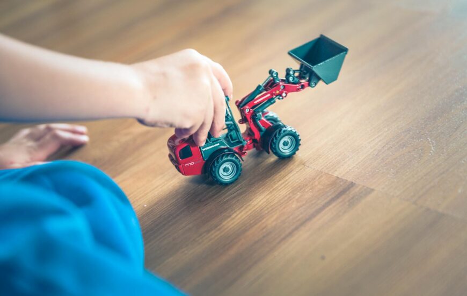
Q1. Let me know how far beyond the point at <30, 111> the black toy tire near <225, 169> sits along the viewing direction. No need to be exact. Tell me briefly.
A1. Close to 16 cm.

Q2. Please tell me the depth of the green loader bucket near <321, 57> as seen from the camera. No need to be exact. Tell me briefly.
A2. It's roughly 65 cm from the lens.

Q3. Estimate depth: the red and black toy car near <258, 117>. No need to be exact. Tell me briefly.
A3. Roughly 64 cm from the viewpoint.

